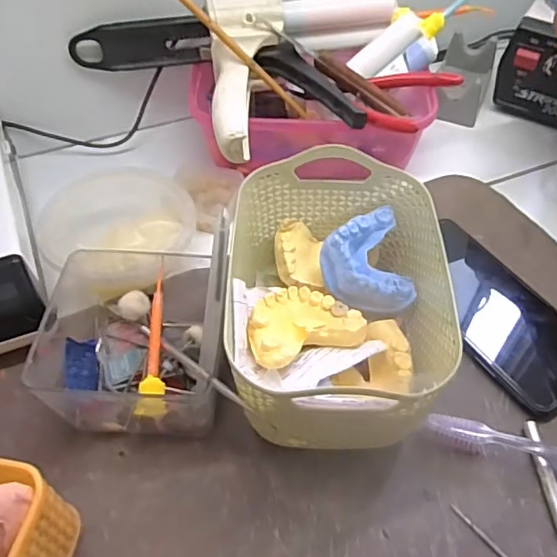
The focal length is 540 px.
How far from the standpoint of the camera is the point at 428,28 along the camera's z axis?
1.482 feet

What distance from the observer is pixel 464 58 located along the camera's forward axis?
1.852 feet

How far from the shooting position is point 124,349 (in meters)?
0.336

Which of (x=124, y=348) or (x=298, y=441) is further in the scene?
(x=124, y=348)

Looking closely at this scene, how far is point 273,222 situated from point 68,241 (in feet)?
0.481

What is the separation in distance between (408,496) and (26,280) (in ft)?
0.831

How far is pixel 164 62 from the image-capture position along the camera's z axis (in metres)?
0.466

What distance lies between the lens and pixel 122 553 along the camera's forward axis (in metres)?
0.274

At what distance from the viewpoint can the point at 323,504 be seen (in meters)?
0.291

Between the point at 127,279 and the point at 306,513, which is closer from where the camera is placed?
the point at 306,513

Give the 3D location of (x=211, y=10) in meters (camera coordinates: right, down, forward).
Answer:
(-0.049, -0.199, 0.429)

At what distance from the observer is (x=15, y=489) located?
0.231 meters

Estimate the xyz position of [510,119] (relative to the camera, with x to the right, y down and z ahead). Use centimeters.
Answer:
(22.7, -15.2, 53.1)

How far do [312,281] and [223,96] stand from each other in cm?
14.7

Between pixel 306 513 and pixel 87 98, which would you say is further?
pixel 87 98

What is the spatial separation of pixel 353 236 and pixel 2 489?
0.763 ft

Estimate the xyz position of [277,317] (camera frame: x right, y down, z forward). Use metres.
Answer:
(0.000, 0.024, 0.324)

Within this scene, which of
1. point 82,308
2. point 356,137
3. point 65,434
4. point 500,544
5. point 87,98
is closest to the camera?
point 500,544

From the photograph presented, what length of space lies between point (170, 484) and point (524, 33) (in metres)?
0.467

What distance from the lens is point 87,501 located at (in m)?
0.294

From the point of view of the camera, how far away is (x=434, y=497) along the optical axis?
29.2cm

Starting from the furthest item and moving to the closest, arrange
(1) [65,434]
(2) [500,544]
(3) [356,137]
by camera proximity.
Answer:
(3) [356,137]
(1) [65,434]
(2) [500,544]

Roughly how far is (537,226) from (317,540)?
1.002 feet
